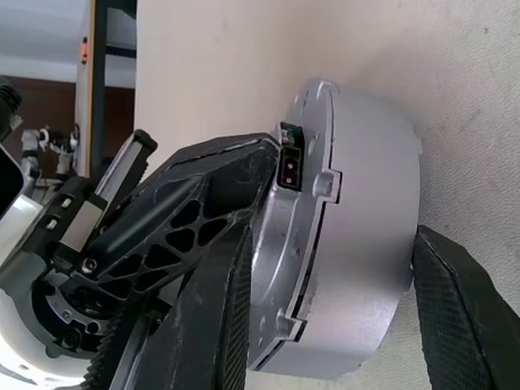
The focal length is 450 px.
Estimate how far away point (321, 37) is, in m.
0.181
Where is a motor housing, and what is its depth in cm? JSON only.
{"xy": [360, 230], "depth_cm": 9.8}
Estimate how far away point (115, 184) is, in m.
0.174
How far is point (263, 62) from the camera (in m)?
0.231
